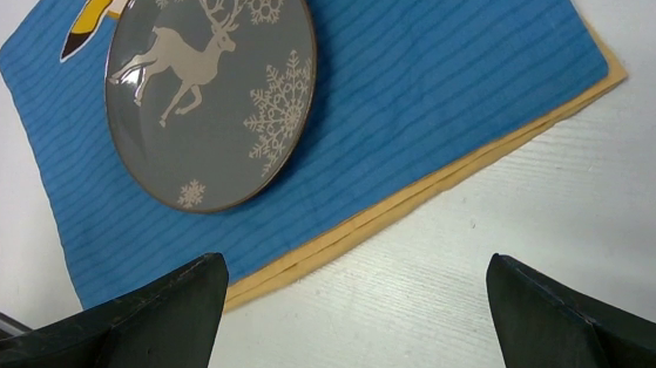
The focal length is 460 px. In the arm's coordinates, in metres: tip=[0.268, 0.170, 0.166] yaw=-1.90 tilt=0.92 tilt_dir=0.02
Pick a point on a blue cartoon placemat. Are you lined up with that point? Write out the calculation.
Blue cartoon placemat: pixel (453, 39)
Spot straight below the gripper: (462, 227)
Offset right in the image ≈ -0.004 m
Offset up in the image ≈ 0.120 m
Image right, in the arm's axes = (cos(yaw), sin(yaw)) = (cos(-1.90), sin(-1.90)) = (-0.323, -0.946)
Image up, in the arm's axes = (-sin(yaw), cos(yaw)) = (0.946, -0.323)
Move = offset right × image right + offset up × image up = -0.004 × (-0.323, -0.946) + 0.120 × (0.946, -0.323) = (0.115, -0.035) m
Goal = tip + move = (0.268, 0.170) + (0.115, -0.035) = (0.383, 0.135) m
Distance to move = √(0.115² + (-0.035)²) = 0.120 m
Lined up (within 0.02 m)? 0.120 ≥ 0.02, so no
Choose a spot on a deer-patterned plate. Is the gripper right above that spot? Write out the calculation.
Deer-patterned plate: pixel (210, 77)
Spot straight below the gripper: (462, 227)
Offset right in the image ≈ -0.201 m
Offset up in the image ≈ 0.117 m
Image right, in the arm's axes = (cos(yaw), sin(yaw)) = (cos(-1.90), sin(-1.90)) = (-0.323, -0.946)
Image up, in the arm's axes = (-sin(yaw), cos(yaw)) = (0.946, -0.323)
Move = offset right × image right + offset up × image up = -0.201 × (-0.323, -0.946) + 0.117 × (0.946, -0.323) = (0.176, 0.152) m
Goal = tip + move = (0.268, 0.170) + (0.176, 0.152) = (0.444, 0.322) m
Distance to move = √(0.176² + 0.152²) = 0.233 m
Lined up (within 0.02 m)? 0.233 ≥ 0.02, so no
